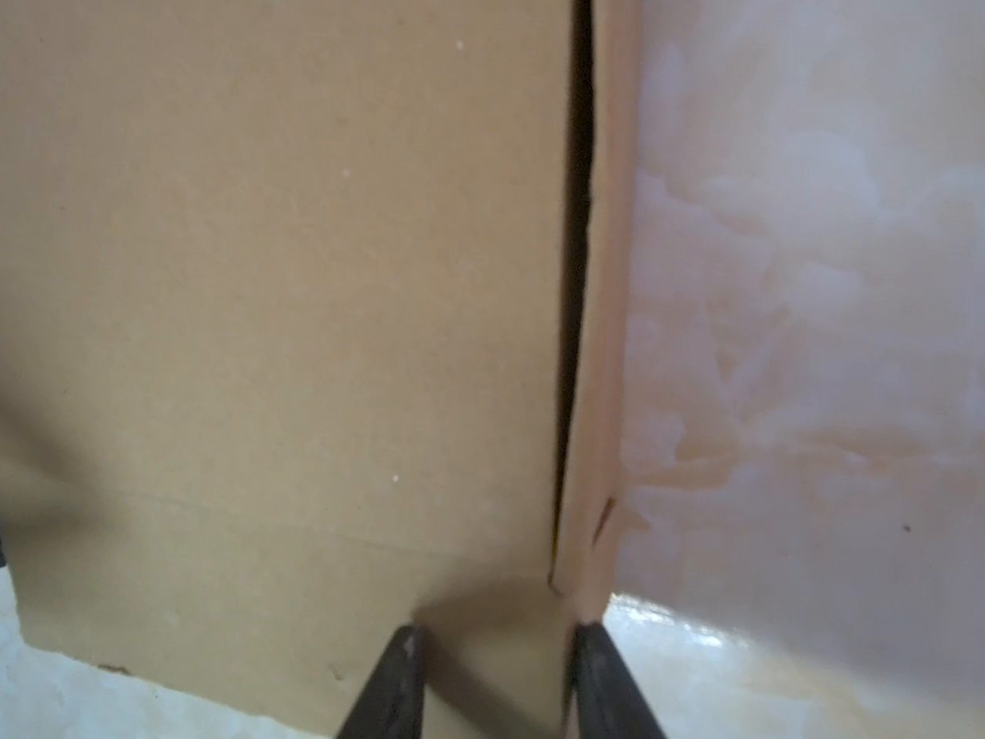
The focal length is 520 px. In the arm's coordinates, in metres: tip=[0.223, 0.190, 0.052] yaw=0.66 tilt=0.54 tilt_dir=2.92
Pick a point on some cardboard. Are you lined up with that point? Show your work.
Cardboard: at (290, 145)
Where the gripper would land: (492, 652)
Offset right in the image ≈ -0.036 m
Offset up in the image ≈ 0.086 m
Image right, in the arm's axes = (cos(yaw), sin(yaw)) = (cos(0.66), sin(0.66)) = (0.790, 0.613)
Image up, in the arm's axes = (-sin(yaw), cos(yaw)) = (-0.613, 0.790)
Move = offset right × image right + offset up × image up = -0.036 × (0.790, 0.613) + 0.086 × (-0.613, 0.790) = (-0.081, 0.046) m
Target = tip + move = (0.223, 0.190) + (-0.081, 0.046) = (0.142, 0.236) m
Distance to move = √((-0.081)² + 0.046²) = 0.093 m
Lined up (within 0.02 m)? 0.093 ≥ 0.02, so no
